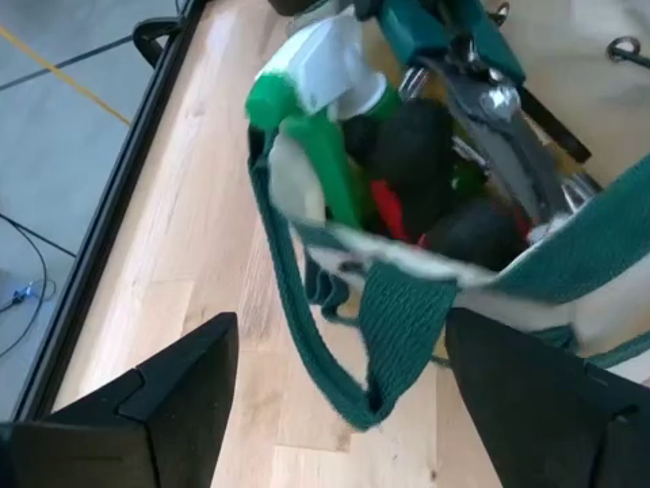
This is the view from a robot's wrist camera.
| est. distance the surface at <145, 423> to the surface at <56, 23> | 443.5cm. |
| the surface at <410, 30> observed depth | 15.9cm. |
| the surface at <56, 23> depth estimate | 345.3cm. |
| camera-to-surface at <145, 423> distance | 5.7cm. |
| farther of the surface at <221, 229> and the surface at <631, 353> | The surface at <221, 229>. |
